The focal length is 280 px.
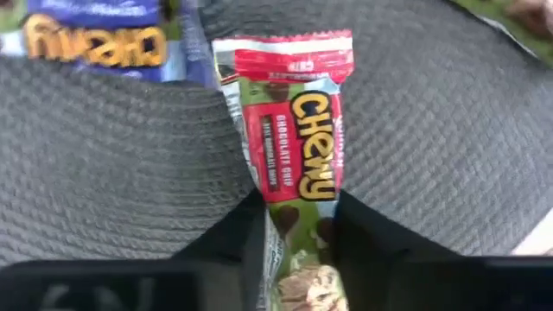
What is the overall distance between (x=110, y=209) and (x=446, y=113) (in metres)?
0.13

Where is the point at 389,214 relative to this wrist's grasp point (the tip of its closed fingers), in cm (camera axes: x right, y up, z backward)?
(3.7, -0.6, -0.8)

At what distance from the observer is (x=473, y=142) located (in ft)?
0.37

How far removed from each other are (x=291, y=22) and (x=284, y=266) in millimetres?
80

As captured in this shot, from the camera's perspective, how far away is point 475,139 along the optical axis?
0.11 metres

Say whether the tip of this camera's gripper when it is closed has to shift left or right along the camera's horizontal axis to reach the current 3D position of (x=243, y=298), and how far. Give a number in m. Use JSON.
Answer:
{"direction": "left", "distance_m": 0.017}

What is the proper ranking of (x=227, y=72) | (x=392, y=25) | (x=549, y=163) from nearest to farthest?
1. (x=227, y=72)
2. (x=392, y=25)
3. (x=549, y=163)

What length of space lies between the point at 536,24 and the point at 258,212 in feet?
0.38

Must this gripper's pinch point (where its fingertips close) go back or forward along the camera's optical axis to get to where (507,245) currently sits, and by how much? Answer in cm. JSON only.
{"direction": "forward", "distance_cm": 1.9}

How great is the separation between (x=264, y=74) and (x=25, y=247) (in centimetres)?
11.2

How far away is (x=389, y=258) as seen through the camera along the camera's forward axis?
6.1cm

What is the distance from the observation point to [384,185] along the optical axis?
0.372ft

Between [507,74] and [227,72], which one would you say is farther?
[507,74]

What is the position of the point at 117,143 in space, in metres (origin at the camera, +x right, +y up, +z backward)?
(-0.056, 0.004, -0.099)

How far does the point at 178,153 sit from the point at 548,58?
0.14m

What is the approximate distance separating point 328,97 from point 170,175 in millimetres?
64

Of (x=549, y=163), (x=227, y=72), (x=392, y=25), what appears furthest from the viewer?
(x=549, y=163)

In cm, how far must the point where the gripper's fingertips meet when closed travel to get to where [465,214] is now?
7.4

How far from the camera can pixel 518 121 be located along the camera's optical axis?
0.11 metres

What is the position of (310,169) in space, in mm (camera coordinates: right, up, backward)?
(10, -4, -81)

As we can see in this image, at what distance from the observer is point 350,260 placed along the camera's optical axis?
8.2cm

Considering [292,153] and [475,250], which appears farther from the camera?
[475,250]

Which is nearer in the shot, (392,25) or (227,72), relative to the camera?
(227,72)

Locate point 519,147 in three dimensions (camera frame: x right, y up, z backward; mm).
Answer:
(102, 4, -115)

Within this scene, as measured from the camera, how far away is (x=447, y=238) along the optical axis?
12.3 centimetres

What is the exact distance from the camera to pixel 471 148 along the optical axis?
11.3 centimetres

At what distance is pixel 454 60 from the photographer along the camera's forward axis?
0.10 m
